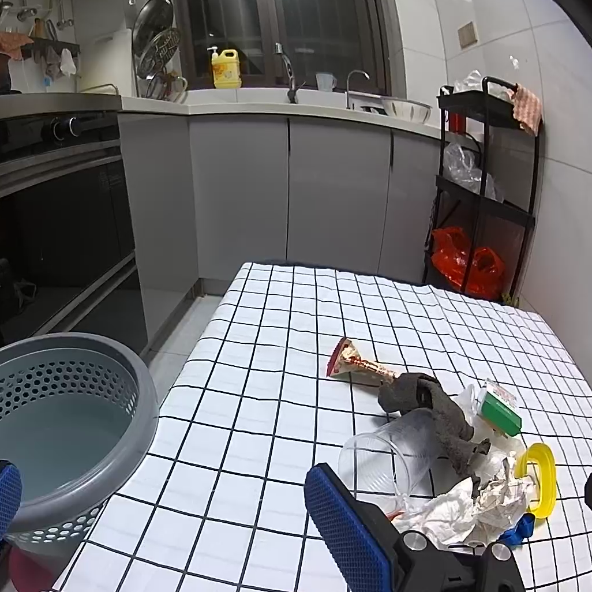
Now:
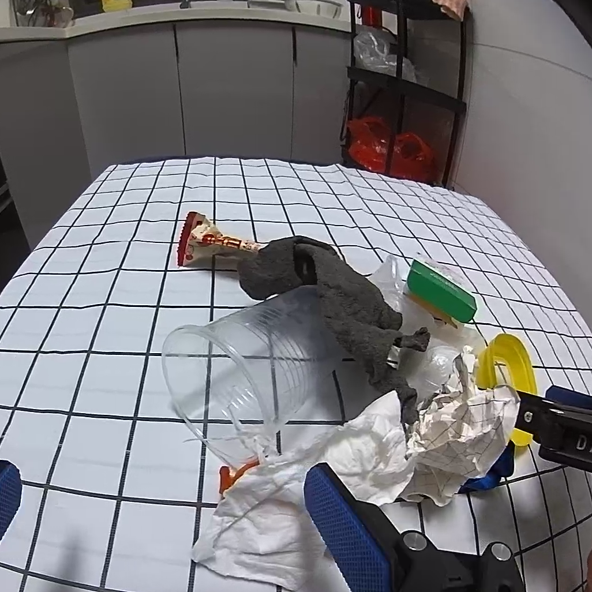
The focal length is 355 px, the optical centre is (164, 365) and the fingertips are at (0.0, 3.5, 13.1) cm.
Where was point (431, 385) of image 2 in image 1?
[487, 476]
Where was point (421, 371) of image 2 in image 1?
[483, 467]
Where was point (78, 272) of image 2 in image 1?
[249, 368]
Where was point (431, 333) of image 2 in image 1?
[491, 442]
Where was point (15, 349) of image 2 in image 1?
[211, 424]
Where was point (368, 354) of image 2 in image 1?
[458, 456]
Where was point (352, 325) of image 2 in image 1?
[450, 439]
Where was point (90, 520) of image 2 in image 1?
[285, 551]
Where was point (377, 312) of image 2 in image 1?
[459, 427]
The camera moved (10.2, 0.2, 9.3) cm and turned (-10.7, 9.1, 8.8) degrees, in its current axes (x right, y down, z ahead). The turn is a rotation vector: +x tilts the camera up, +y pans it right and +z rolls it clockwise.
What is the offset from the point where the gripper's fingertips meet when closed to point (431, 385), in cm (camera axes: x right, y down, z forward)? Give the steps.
Same point in image 1: (487, 476)
Lens distortion: too large to triangulate
Depth by eye: about 14.5 cm
Right of the camera: about 13.8 cm
Down from the camera: about 1.0 cm
From the fingertips = (right, down, depth) - fingertips = (13.8, 1.0, 14.5) - (0.0, 3.5, 13.1) = (13.8, -2.5, 1.4) cm
Between the fingers? no
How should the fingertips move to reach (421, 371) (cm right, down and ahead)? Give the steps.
Same point in image 1: (483, 467)
Lens distortion: too large to triangulate
Depth by eye: about 15.4 cm
Right of the camera: about 13.8 cm
Down from the camera: about 0.3 cm
From the fingertips = (right, down, depth) - fingertips = (13.8, 0.3, 15.4) - (0.0, 3.5, 13.1) = (13.8, -3.2, 2.3) cm
Between the fingers? no
